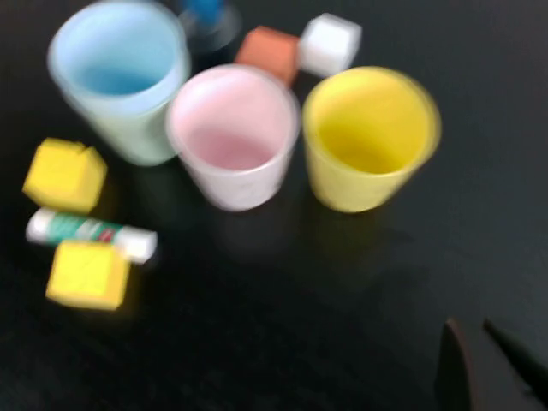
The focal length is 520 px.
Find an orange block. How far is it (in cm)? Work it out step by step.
Pixel: (269, 49)
Edge pixels: (244, 39), (297, 64)
Size in pixels = sqrt((297 - 244)**2 + (64 - 39)**2) = 59 px
Real size ~ 4.6 cm
Distance = focal length * real size / size in pixels = 520 * 4.6 / 59 = 40.5 cm
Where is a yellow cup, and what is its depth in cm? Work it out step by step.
Pixel: (372, 126)
Edge pixels: (365, 66), (379, 203)
Size in pixels = sqrt((379 - 365)**2 + (203 - 66)**2) = 138 px
Real size ~ 9.4 cm
Distance = focal length * real size / size in pixels = 520 * 9.4 / 138 = 35.4 cm
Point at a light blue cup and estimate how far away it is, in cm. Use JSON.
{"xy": [118, 63], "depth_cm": 33.4}
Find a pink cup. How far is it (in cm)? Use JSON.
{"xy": [233, 124], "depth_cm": 36.6}
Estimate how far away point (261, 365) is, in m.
0.34
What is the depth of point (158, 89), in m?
0.31
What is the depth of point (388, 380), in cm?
33.9
